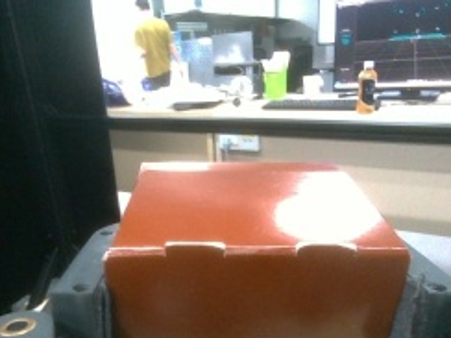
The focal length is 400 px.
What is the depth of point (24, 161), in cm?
140.3
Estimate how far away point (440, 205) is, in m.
1.378
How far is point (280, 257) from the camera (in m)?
0.073
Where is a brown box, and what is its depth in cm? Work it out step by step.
Pixel: (255, 257)
Edge pixels: (115, 302), (396, 302)
Size in the image = 396 − 115 = 281 px
True size ≈ 5.4 cm
Distance from the camera = focal length × true size ÷ size in the image = 400 × 5.4 ÷ 281 = 7.7 cm
